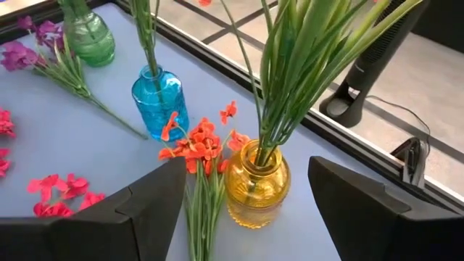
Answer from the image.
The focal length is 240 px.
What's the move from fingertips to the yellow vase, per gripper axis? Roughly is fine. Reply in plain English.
The yellow vase is 0 inches right, 2 inches down and 3 inches forward.
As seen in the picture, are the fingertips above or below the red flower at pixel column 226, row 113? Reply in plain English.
The fingertips appear below the red flower at pixel column 226, row 113 in the picture.
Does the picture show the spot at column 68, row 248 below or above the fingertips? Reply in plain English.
The spot at column 68, row 248 appears below the fingertips in the picture.
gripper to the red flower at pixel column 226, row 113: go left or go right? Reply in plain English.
Left for the red flower at pixel column 226, row 113.
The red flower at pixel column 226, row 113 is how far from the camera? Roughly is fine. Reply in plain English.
12 inches.
